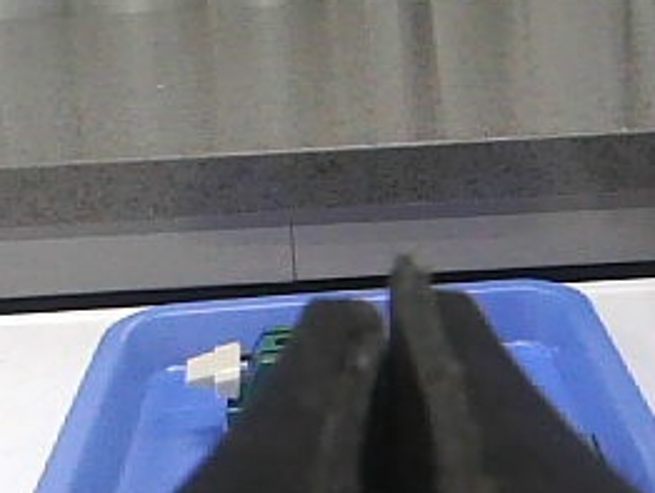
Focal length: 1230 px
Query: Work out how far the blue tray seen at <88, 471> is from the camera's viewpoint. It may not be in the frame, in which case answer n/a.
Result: The depth is 0.552 meters.
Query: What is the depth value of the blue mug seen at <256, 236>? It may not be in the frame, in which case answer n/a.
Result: n/a
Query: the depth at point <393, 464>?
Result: It's 0.109 meters away.
